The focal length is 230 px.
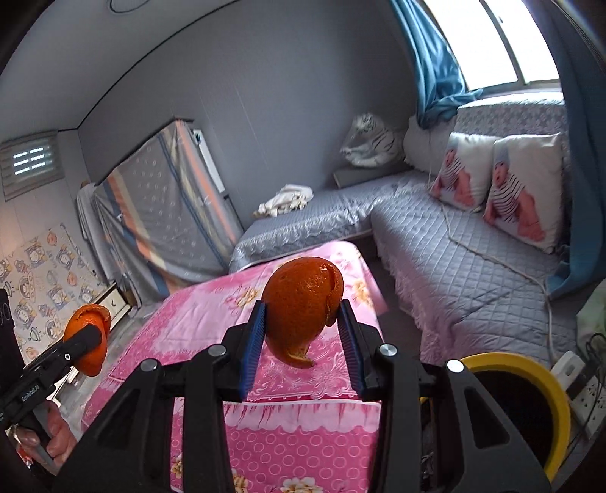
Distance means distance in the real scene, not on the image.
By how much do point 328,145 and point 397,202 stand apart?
1.235 meters

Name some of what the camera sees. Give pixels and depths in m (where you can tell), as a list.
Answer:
- grey quilted corner sofa [455, 258]: 0.607 m
- yellow-rimmed bin [545, 383]

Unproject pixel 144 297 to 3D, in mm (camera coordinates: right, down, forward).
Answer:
(-1997, 641, 2394)

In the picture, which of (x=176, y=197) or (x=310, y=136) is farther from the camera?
(x=310, y=136)

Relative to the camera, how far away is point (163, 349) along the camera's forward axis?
1.631 feet

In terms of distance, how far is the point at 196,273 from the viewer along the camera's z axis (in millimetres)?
2180

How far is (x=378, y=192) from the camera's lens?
1.502 m

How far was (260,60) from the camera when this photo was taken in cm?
179.4

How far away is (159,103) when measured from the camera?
1.947m

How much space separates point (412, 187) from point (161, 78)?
290.0 centimetres

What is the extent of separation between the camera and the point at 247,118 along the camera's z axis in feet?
6.778

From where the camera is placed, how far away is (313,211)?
1605mm

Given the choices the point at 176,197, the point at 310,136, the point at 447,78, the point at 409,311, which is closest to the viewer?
the point at 409,311

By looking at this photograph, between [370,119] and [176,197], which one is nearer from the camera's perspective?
[370,119]

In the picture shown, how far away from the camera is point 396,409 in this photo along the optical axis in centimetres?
5.0

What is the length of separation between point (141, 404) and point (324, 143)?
92.54 inches

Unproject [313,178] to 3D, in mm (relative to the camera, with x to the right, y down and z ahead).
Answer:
(102, -679, 2272)

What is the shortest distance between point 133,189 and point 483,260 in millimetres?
2707
